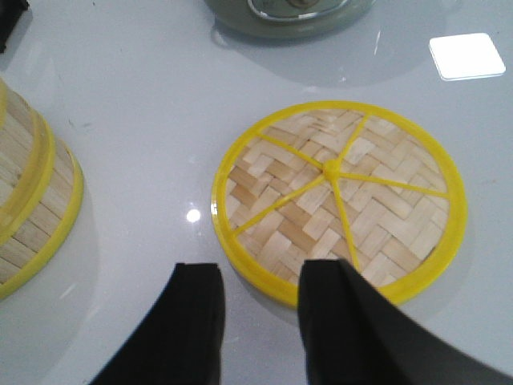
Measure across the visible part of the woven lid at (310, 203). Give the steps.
Actual size ~ 21.5 cm
Edge pixels: (212, 206), (464, 199)
Size in the image = sqrt((464 - 212)**2 + (206 - 199)**2) = 252 px
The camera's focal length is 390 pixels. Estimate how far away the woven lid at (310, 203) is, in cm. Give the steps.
Depth = focal length * actual size / size in the image = 390 * 21.5 / 252 = 33.3 cm
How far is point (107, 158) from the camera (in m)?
0.43
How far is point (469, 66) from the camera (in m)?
0.44
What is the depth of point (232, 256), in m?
0.33
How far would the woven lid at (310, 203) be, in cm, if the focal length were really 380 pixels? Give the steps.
Depth = focal length * actual size / size in the image = 380 * 21.5 / 252 = 32.4 cm
